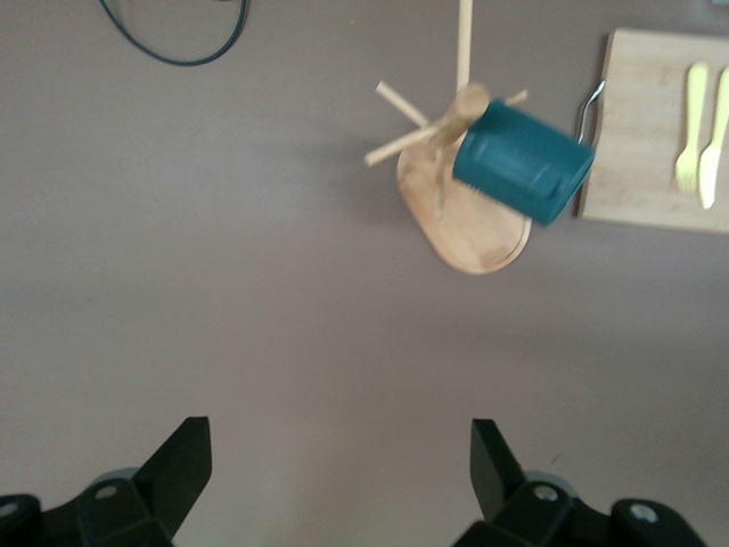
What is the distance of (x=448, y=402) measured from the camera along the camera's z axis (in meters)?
0.657

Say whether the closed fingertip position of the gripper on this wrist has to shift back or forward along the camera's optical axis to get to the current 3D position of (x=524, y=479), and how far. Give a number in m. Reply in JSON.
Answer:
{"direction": "back", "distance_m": 0.049}

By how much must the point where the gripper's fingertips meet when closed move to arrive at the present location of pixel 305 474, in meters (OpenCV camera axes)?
(-0.086, 0.242, 0.518)

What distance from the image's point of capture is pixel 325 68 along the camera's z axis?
597 millimetres

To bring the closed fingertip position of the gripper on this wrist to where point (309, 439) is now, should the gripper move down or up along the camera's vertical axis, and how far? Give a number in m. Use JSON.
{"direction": "down", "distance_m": 0.184}

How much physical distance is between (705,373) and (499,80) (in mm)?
513

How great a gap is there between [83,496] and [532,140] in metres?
0.351

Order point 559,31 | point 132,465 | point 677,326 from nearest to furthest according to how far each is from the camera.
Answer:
point 559,31 < point 677,326 < point 132,465

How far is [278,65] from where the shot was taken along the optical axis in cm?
59.8

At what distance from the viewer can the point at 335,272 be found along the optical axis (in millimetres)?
635

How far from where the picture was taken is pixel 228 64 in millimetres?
601

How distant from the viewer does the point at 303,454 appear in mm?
678

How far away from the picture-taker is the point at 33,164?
0.630 m

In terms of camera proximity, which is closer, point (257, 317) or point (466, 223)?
point (466, 223)

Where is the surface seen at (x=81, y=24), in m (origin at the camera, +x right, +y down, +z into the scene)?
(-0.393, -0.348, 0.601)

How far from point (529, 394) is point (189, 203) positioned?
56.7 cm

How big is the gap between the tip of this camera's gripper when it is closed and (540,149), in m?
0.284

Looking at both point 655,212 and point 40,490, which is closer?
point 655,212

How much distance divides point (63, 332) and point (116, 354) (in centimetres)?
8.8

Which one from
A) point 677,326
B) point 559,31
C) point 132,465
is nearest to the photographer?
point 559,31

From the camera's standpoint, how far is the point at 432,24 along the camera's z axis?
583 mm

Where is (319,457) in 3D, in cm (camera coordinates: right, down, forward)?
(-7.5, 27.5, 67.7)

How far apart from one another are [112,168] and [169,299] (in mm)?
203

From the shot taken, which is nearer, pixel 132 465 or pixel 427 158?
pixel 427 158

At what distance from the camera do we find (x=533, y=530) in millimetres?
91

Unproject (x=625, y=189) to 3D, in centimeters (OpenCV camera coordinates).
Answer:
(34.5, -11.9, 58.7)

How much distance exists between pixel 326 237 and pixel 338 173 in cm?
9.1
